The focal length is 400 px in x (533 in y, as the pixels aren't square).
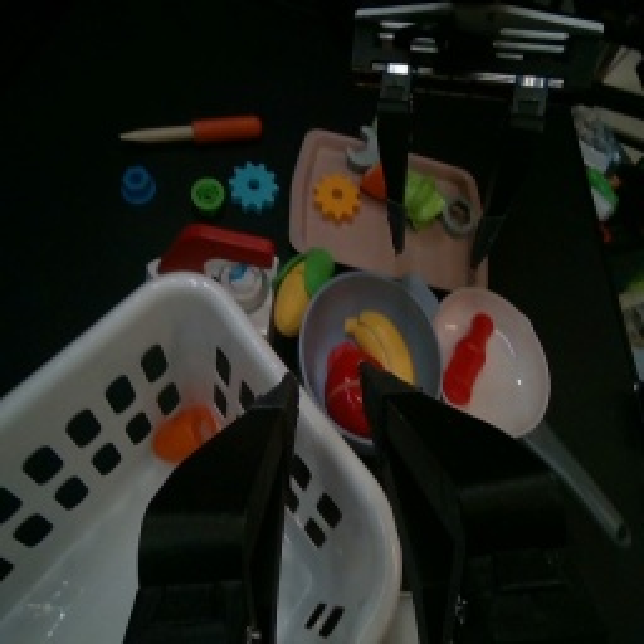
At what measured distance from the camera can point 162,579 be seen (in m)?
0.069

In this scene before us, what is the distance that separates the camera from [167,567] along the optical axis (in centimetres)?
6.9

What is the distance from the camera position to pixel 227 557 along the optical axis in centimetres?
6.9

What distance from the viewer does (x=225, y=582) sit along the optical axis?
6.9 centimetres

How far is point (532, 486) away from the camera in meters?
0.072

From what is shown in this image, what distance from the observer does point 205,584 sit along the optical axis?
0.069 metres

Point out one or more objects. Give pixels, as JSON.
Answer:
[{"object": "white basket", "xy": [101, 428]}]

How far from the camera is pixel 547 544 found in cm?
7.1
